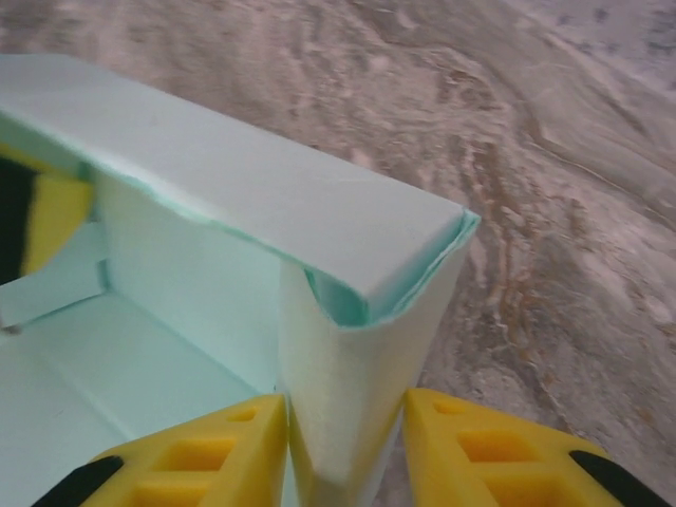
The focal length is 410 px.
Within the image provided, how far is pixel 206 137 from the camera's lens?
9.7 centimetres

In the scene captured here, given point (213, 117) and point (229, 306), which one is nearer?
point (213, 117)

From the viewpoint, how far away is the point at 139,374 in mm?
168

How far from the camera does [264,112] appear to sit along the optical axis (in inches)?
10.82

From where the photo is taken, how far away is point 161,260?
0.16m

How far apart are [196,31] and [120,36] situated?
0.177 feet

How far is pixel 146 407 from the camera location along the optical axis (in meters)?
0.16

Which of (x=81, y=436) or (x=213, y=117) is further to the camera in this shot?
(x=81, y=436)

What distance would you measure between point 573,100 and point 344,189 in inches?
12.49

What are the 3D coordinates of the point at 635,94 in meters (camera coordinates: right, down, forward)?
(0.244, -0.131, 0.336)

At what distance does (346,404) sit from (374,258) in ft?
0.09

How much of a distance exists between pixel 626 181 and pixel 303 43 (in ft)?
0.84

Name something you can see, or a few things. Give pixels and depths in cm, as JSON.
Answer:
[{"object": "doubled corner wall", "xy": [350, 380], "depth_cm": 7.1}]

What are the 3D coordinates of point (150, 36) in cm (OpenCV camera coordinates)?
(-14.0, -16.1, 30.3)

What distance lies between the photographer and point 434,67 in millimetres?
323

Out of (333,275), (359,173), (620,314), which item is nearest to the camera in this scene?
(333,275)

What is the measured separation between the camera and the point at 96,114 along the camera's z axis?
0.330ft

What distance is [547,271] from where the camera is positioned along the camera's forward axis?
0.23m
